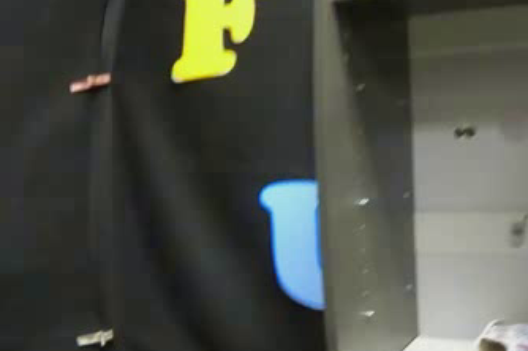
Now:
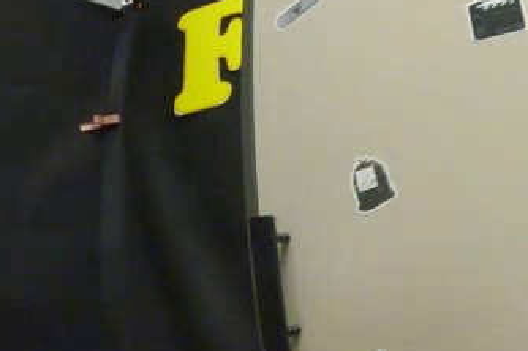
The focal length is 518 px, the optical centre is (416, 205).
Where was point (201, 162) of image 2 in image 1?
[197, 127]
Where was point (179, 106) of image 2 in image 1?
[177, 72]
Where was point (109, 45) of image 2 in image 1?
[100, 3]
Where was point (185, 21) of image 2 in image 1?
out of view
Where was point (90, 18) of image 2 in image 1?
out of view
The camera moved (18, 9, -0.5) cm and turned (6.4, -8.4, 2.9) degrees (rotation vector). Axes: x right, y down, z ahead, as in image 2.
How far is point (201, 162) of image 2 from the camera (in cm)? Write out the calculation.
In image 1: (197, 127)
Lens distortion: too large to triangulate
Depth by eye ≈ 107.1 cm
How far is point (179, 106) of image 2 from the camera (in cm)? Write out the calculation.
In image 1: (177, 72)
Lens distortion: too large to triangulate
Depth by eye ≈ 108.7 cm
